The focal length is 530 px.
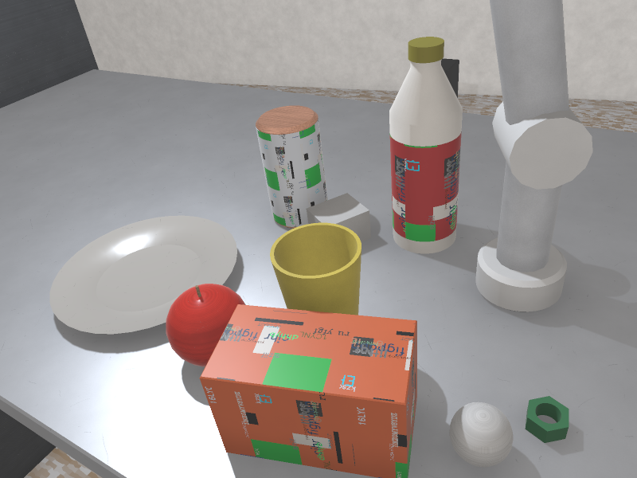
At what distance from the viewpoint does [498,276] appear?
450 mm

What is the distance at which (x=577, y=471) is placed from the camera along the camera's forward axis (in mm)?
342

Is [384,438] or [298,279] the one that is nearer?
[384,438]

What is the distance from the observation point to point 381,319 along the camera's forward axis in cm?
35.6

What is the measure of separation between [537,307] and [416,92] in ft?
0.688

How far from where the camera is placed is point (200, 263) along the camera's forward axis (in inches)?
22.07

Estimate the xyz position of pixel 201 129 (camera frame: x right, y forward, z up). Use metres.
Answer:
(-0.189, 0.863, 0.177)

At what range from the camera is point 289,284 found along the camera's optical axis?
0.378m

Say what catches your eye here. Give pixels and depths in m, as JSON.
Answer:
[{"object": "box", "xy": [316, 389], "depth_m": 0.315}, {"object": "can", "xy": [291, 162], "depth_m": 0.548}, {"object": "nut", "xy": [551, 411], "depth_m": 0.371}, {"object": "plate", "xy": [140, 273], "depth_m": 0.557}]

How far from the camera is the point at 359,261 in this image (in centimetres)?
38.6

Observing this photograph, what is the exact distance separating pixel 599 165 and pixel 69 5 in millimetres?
1079

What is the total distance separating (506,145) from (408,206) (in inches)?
5.50

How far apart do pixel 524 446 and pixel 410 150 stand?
10.06 inches

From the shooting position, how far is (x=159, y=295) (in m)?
0.525

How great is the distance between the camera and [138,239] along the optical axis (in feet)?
1.971

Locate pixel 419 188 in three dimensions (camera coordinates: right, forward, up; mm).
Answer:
(94, 496, 47)

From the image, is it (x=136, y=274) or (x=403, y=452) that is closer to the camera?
(x=403, y=452)

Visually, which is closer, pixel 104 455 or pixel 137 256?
pixel 104 455
